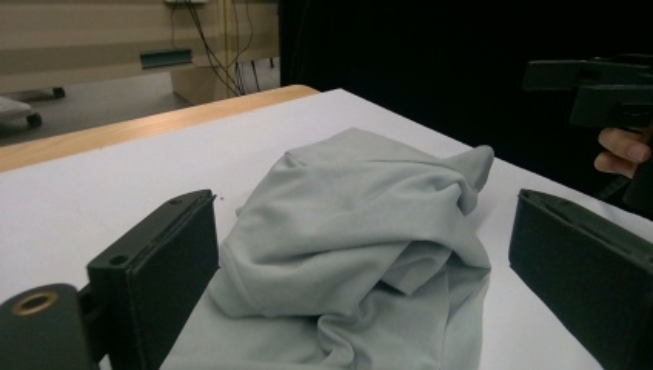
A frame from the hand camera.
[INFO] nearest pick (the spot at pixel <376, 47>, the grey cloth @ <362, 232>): the grey cloth @ <362, 232>
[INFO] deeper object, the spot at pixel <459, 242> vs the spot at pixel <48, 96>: the spot at pixel <48, 96>
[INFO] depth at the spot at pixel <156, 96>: 74.6 inches
